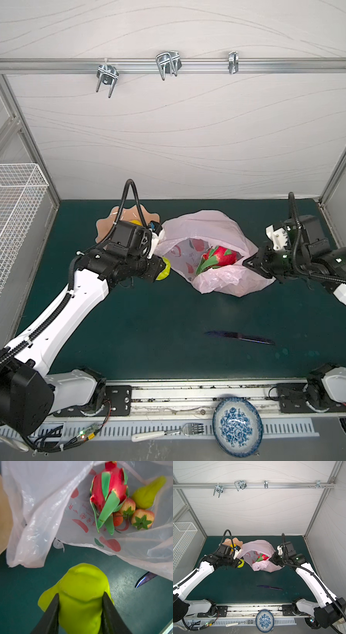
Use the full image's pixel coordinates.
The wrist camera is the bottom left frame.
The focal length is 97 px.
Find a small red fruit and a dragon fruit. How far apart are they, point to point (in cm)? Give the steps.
Small red fruit: pixel (117, 519), depth ≈ 27.4 cm
Dragon fruit: pixel (108, 490), depth ≈ 22.5 cm
Gap in the image plane ≈ 6.5 cm
Depth gap = 27.4 − 22.5 = 4.9 cm
Straight-line distance = √(gap in the image plane² + depth gap²) = √(6.5² + 4.9²) = 8.1 cm
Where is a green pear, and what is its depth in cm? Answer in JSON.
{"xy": [83, 580], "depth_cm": 9.1}
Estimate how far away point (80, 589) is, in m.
0.086
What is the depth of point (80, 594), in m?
0.083
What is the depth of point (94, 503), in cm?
26.5
